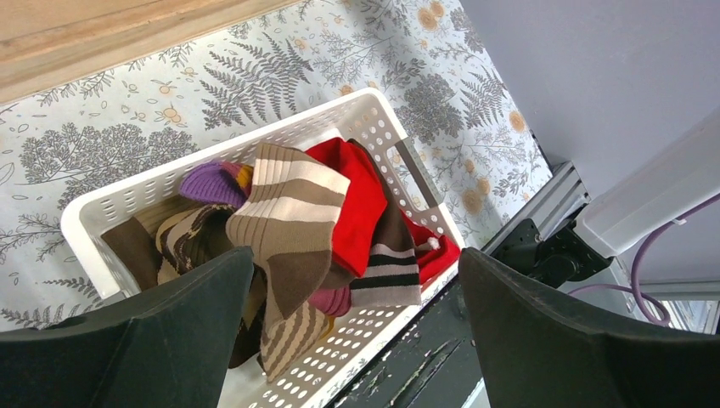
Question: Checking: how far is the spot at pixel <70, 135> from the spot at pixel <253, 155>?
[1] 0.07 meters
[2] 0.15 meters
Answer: 2

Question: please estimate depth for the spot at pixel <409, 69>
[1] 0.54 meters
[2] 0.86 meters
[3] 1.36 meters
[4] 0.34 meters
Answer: 1

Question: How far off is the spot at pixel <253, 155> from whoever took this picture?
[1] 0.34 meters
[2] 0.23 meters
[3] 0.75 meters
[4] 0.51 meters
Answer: 1

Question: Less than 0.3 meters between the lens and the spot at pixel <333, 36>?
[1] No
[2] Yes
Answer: 1

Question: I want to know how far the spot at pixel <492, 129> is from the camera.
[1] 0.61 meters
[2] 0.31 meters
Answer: 1

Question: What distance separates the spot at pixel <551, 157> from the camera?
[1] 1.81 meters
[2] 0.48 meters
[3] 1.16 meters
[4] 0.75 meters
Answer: 4

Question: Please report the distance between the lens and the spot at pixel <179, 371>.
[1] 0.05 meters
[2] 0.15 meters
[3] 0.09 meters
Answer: 3

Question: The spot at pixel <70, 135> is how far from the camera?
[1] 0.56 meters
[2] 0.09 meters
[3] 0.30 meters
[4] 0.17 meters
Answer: 3

